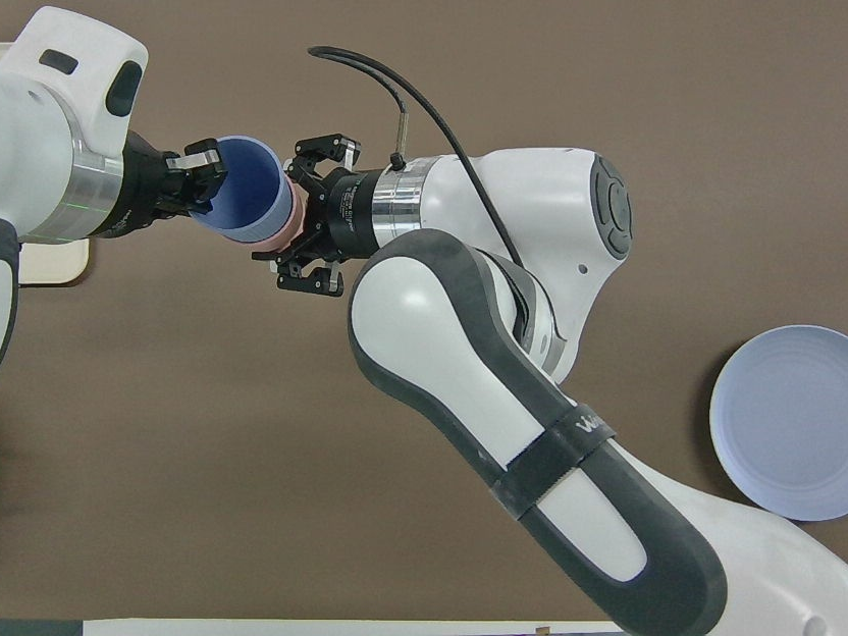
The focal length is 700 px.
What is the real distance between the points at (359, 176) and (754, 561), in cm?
37.3
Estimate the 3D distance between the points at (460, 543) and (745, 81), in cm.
67.4
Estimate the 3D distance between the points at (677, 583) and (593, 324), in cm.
55.6
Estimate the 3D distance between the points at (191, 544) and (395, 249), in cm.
58.3
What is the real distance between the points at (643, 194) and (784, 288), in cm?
20.4
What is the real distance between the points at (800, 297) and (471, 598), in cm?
53.8
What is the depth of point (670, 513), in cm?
32.3
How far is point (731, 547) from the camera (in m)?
0.322
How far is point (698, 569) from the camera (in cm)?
31.1
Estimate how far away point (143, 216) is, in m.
0.449
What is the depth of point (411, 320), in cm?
38.2
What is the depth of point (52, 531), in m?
0.813
